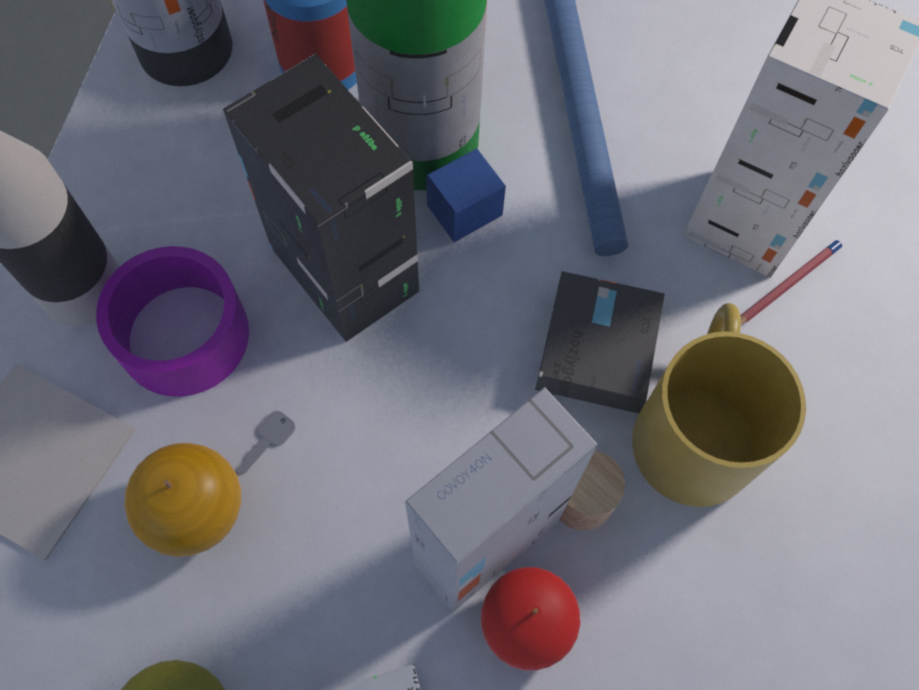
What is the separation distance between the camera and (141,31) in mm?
704

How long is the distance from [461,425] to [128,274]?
246 mm

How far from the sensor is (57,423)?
0.647m

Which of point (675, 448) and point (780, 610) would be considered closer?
point (675, 448)

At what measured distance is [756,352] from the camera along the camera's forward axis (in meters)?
0.585

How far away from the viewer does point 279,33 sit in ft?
2.303

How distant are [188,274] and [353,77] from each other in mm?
210

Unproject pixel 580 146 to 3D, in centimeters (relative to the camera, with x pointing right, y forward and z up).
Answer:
(9.1, 71.9, 14.9)

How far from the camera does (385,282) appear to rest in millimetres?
641

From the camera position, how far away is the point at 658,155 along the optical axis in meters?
0.741

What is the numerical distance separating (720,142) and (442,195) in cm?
23.3

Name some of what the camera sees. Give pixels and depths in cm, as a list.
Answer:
- block (466, 195): 67.4 cm

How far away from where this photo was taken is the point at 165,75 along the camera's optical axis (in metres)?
0.748

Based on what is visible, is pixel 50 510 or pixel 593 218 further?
pixel 593 218

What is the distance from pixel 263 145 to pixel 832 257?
1.394ft

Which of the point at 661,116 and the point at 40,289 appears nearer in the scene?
the point at 40,289

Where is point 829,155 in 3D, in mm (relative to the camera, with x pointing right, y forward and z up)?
(219, 566, 112)

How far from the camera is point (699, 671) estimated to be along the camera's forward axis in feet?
1.953
